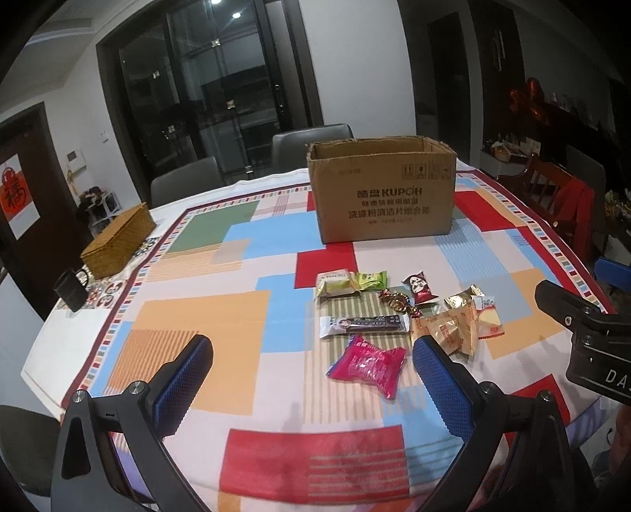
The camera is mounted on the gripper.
Given the woven basket near (120, 246) and the pink packet near (369, 364), return the one closer to the camera.

pink packet

Given the point at (250, 321) and the dark bar near (365, 325), return the one closer to the camera.

dark bar near (365, 325)

Given the red packet near (420, 288) and the point at (260, 143), return the one closer to the camera.

red packet near (420, 288)

Given the green packet near (371, 280) and the point at (394, 126), return the one closer to the camera.

green packet near (371, 280)

Given the pale packet near (335, 284) and the point at (143, 204), return the one closer to the camera.

pale packet near (335, 284)

At what distance from the camera does the point at (357, 338) appear, in cm?

25.0

Tell me how far into the scene the point at (310, 358) sits, measured from the camera. Report lengths in cm.

26.2

